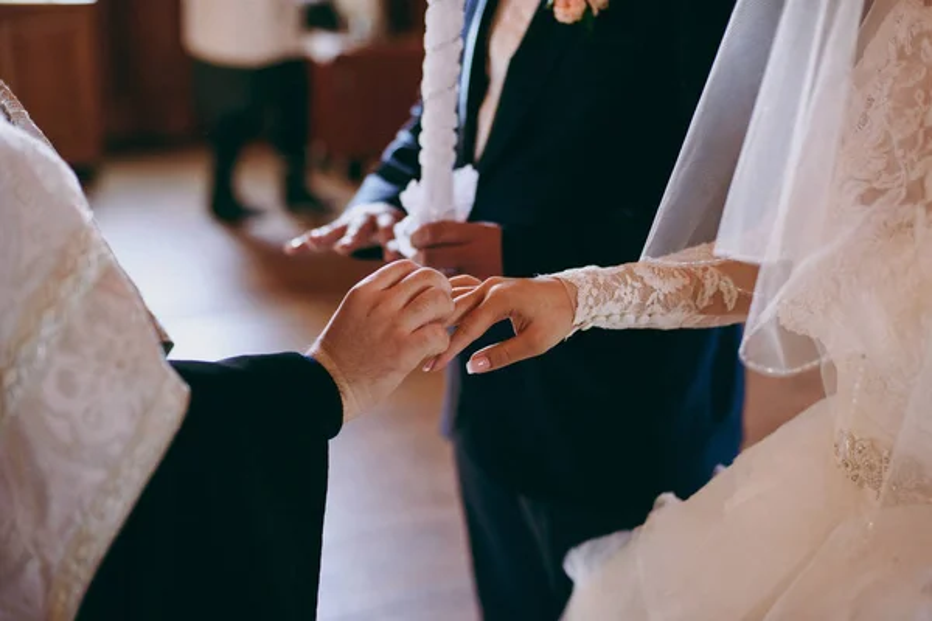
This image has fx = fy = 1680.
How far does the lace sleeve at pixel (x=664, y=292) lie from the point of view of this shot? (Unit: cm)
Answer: ~175.4 cm
